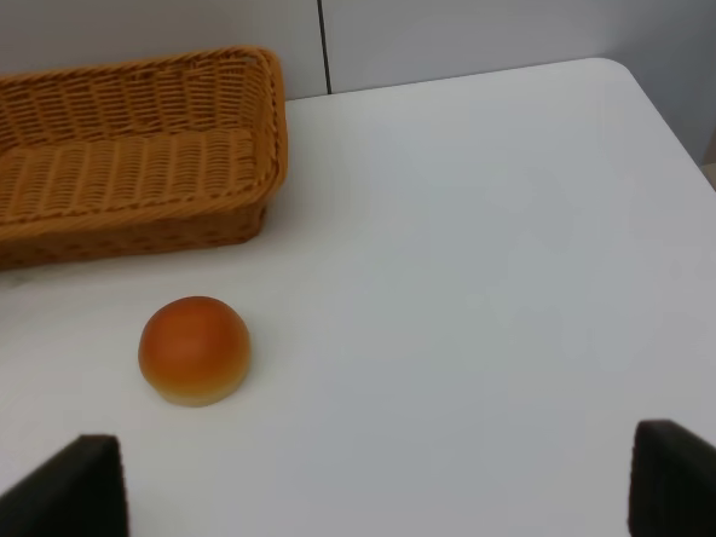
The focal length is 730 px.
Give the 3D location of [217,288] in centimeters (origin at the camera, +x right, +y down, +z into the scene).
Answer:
(-9.9, 1.4, 51.3)

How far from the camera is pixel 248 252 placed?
536 millimetres

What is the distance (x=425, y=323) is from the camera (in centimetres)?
47.7

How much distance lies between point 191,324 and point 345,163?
0.743ft

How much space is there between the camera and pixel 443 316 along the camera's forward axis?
480 millimetres

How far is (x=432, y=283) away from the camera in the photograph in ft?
1.642

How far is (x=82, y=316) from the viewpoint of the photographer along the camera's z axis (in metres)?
0.505

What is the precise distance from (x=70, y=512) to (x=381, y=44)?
0.579m

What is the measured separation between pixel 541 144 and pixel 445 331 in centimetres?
20.9

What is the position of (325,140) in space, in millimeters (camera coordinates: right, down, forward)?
(-27, -109, 622)

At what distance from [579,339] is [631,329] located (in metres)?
0.033

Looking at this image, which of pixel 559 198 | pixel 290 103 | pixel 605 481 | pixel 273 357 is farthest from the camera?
pixel 290 103

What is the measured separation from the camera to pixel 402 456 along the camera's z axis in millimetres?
412

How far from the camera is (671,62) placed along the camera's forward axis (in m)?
0.685

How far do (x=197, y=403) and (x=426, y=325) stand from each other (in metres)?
0.152

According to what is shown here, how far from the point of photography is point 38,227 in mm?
476

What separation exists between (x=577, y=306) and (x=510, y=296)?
4.2 centimetres

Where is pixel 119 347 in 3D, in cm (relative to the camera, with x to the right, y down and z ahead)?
(-15.8, 5.3, 48.4)

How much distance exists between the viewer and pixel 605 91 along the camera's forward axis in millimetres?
637

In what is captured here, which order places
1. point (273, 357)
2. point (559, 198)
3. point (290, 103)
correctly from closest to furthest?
1. point (273, 357)
2. point (559, 198)
3. point (290, 103)

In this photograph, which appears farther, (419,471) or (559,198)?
(559,198)

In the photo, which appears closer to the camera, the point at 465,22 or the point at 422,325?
the point at 422,325

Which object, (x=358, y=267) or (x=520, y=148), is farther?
(x=520, y=148)
